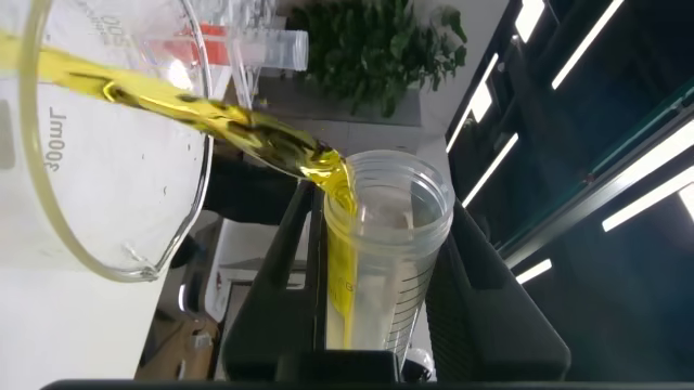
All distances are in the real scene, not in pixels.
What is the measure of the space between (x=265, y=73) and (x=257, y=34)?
136.67 inches

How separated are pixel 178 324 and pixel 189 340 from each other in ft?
0.811

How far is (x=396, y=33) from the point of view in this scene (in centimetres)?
273.4

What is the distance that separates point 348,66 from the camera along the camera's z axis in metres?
2.825

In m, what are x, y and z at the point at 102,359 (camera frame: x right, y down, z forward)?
(-0.173, 0.115, 0.250)

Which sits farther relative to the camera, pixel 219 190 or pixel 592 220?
pixel 592 220

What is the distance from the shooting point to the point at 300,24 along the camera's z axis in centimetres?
277.1

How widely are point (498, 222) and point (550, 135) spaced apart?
56.92 inches

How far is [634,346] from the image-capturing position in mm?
3281

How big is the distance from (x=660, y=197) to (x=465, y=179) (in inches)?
130.89

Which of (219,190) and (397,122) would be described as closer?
(219,190)

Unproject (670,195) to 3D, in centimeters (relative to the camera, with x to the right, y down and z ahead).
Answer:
(261.5, -2.4, 279.0)

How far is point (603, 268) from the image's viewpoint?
3.623 metres

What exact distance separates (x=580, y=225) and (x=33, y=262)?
4.655 metres

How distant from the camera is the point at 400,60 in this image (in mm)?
2847

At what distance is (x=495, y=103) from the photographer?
5406mm

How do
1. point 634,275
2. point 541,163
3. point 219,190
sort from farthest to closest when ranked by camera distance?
point 541,163 > point 634,275 > point 219,190

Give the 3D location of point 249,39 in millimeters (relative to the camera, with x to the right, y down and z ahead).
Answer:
(-74, -125, 275)

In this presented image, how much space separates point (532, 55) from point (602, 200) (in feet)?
7.240

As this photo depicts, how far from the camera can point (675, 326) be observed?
2.976 meters

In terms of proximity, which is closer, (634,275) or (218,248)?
(218,248)

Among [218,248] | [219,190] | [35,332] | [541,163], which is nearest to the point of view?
[35,332]

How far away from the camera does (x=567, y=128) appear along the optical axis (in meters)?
4.073
